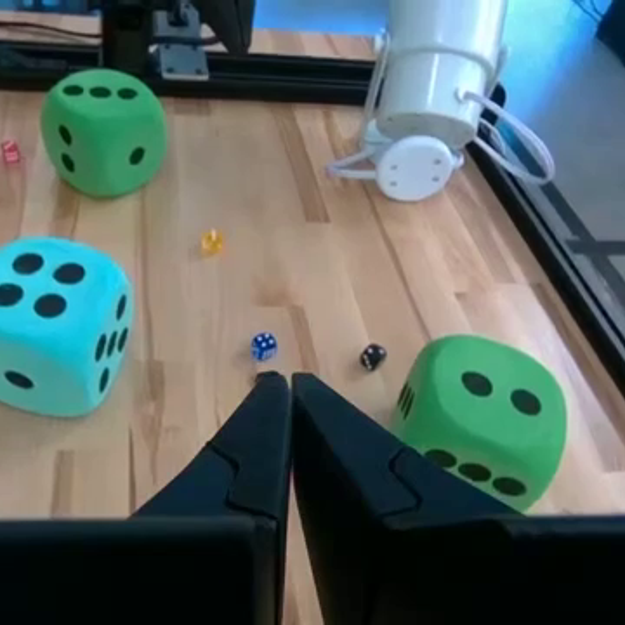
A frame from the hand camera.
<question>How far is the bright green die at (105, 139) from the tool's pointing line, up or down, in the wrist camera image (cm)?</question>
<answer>up 2.6 cm</answer>
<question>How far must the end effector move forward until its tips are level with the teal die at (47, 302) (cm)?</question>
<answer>about 19.5 cm</answer>
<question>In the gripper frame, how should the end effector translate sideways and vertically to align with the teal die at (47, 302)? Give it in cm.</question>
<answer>left 12.0 cm, down 4.9 cm</answer>
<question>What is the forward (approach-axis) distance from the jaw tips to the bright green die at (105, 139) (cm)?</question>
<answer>about 36.9 cm</answer>
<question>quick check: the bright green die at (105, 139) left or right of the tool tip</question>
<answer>left</answer>
